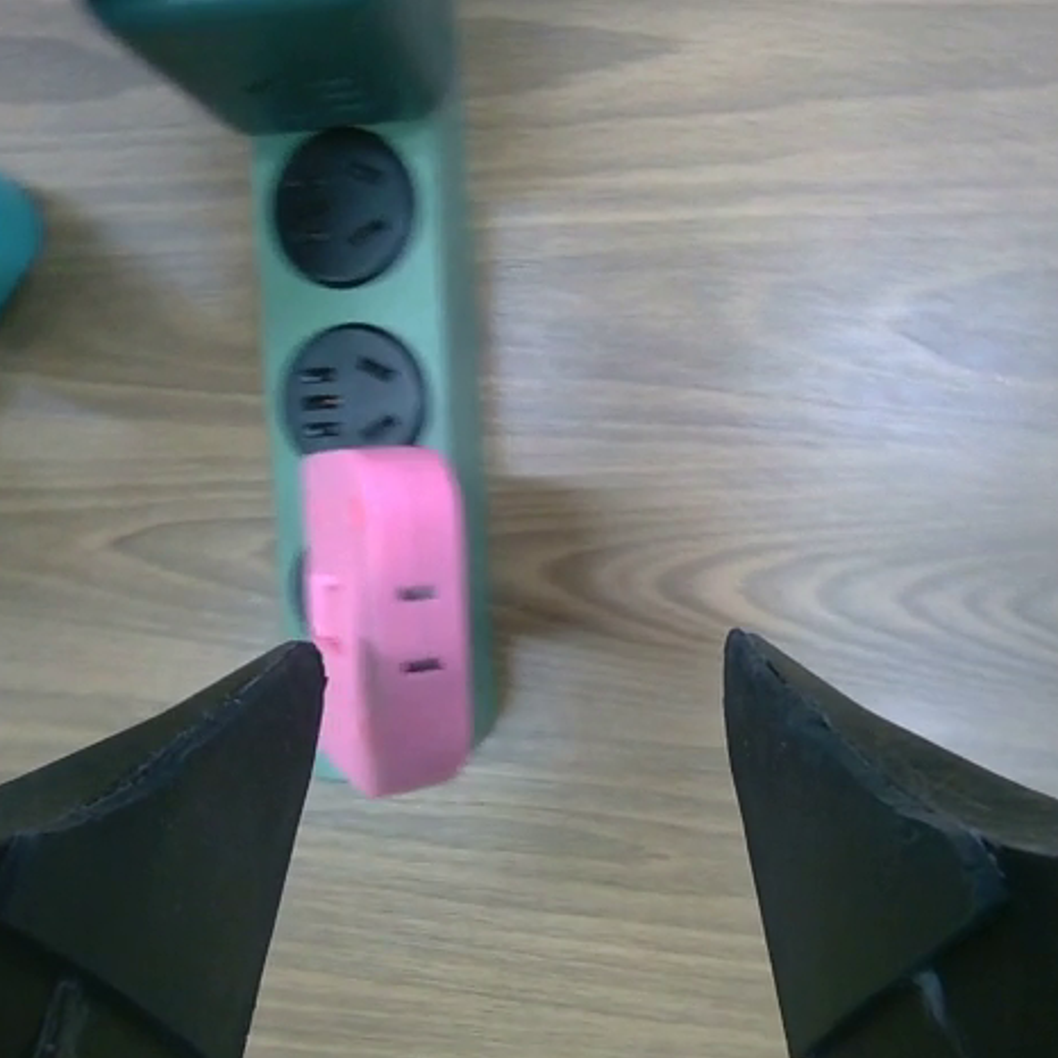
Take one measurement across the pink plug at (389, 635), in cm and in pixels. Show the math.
Real size ~ 6.2 cm
Opposite edges: (381, 448), (396, 793)
Size in pixels = sqrt((396 - 381)**2 + (793 - 448)**2) = 345 px
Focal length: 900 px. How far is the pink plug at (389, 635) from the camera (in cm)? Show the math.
Distance = focal length * real size / size in pixels = 900 * 6.2 / 345 = 16.2 cm
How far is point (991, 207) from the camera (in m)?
0.216
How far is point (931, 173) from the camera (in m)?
0.217
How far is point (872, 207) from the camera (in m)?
0.220
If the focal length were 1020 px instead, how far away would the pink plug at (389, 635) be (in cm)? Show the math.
Distance = focal length * real size / size in pixels = 1020 * 6.2 / 345 = 18.3 cm
